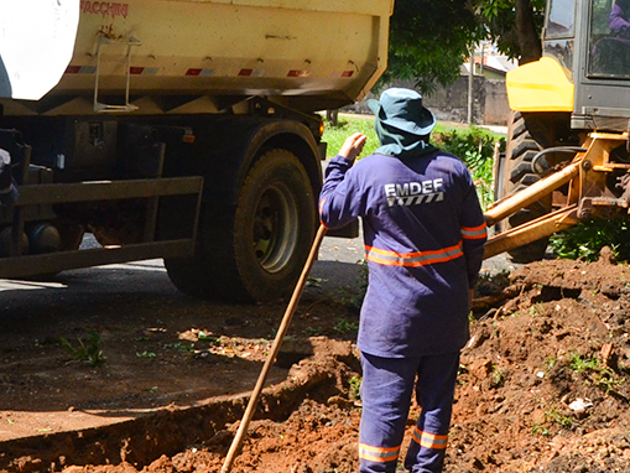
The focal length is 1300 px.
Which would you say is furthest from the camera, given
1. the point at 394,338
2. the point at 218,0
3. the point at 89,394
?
the point at 218,0

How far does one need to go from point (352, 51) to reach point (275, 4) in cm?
111

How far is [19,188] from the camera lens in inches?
296

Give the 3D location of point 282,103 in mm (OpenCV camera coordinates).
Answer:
(-227, -966, 9480)

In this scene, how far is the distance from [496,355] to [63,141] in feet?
9.36

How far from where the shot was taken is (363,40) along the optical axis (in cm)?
968

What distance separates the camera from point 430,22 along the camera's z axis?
1924 cm

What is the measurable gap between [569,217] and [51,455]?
381 cm

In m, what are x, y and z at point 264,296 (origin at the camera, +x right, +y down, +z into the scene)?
(-0.35, 0.42, 9.23)

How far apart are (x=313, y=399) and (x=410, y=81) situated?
1831 cm

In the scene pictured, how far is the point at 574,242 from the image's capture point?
32.6 ft

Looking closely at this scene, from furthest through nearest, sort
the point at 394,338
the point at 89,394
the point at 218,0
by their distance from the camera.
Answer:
the point at 218,0, the point at 89,394, the point at 394,338

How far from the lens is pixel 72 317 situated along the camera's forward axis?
880 centimetres

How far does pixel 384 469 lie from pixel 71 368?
2605 mm

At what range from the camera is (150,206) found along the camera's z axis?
8427 mm

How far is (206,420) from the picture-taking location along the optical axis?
21.8 feet

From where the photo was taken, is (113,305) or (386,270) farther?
(113,305)

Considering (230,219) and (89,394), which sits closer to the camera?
(89,394)

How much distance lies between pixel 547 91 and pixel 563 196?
855mm

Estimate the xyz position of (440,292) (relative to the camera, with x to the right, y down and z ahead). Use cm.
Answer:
(52, 24, 541)

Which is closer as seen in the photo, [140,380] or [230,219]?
[140,380]

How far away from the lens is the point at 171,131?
28.5 feet

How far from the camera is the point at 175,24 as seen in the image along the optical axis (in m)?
7.96
